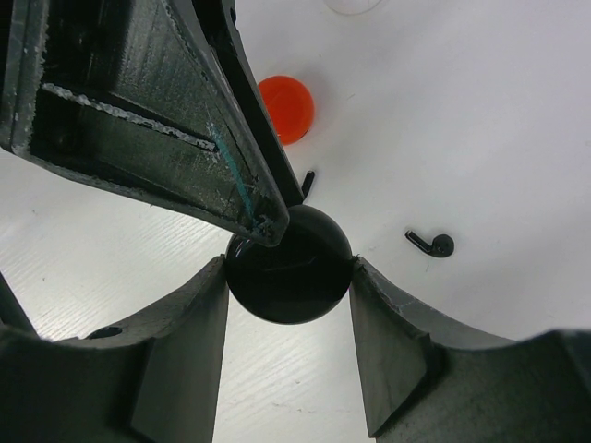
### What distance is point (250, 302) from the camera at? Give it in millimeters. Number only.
134

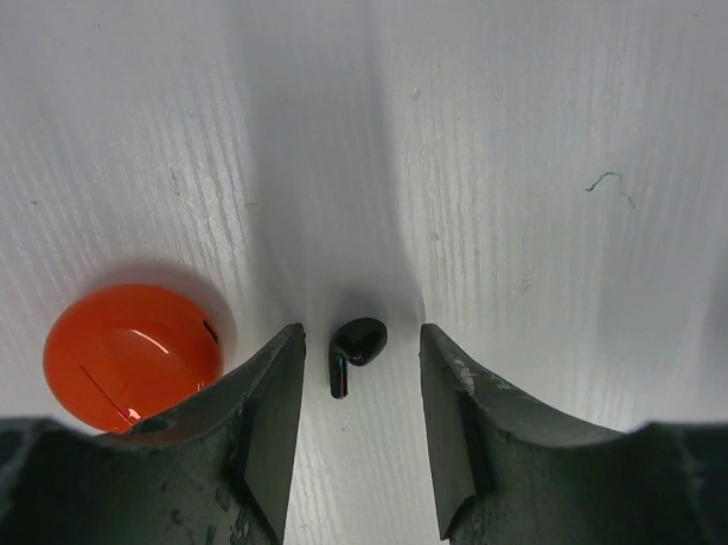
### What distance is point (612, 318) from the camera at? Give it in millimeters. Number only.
158

